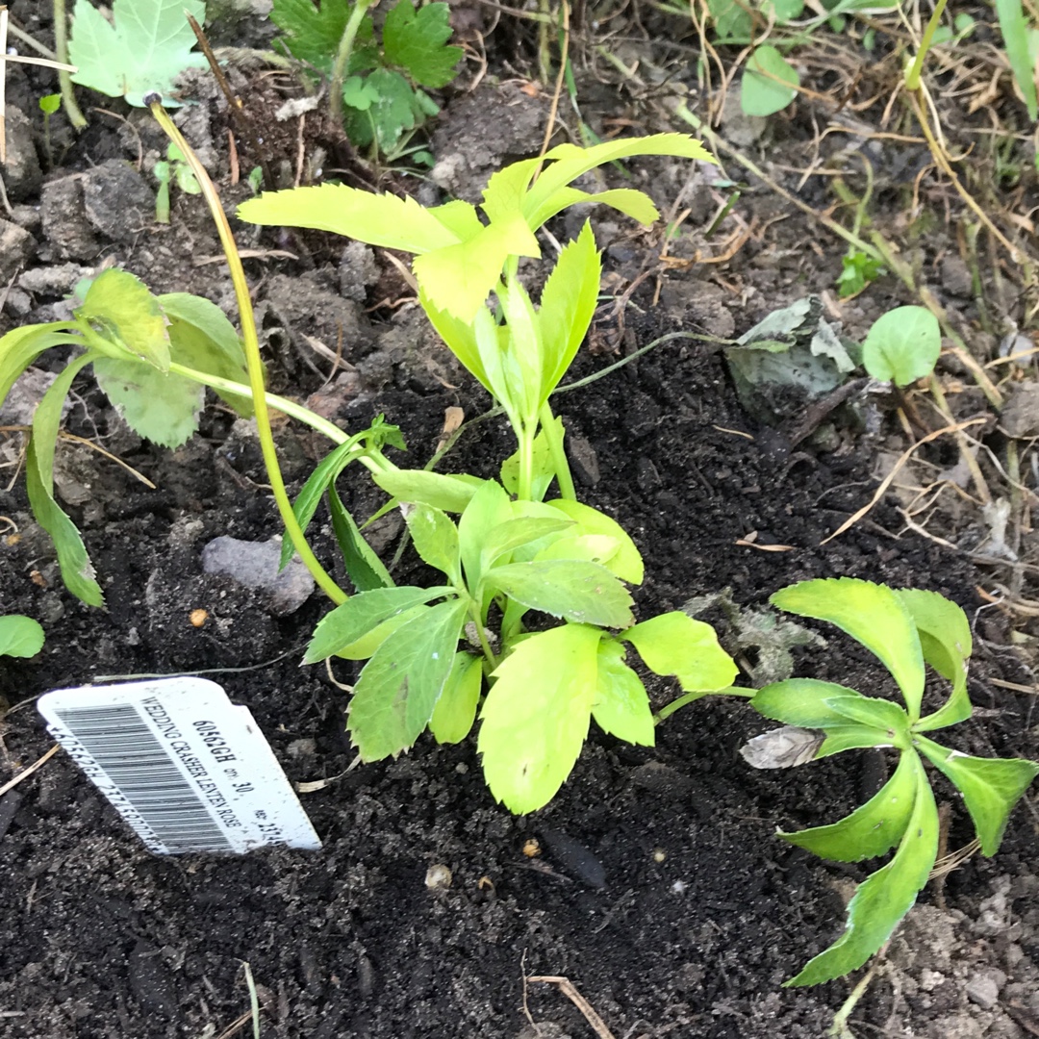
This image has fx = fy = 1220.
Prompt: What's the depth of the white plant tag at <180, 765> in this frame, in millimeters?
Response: 257

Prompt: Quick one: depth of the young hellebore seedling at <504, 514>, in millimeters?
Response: 257

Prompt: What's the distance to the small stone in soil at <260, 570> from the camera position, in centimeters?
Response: 31.0

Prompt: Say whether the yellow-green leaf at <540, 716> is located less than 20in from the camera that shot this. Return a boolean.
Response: true

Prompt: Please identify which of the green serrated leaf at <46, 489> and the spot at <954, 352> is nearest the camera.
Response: green serrated leaf at <46, 489>

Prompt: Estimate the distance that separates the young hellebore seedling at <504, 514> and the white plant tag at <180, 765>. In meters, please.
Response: 0.087

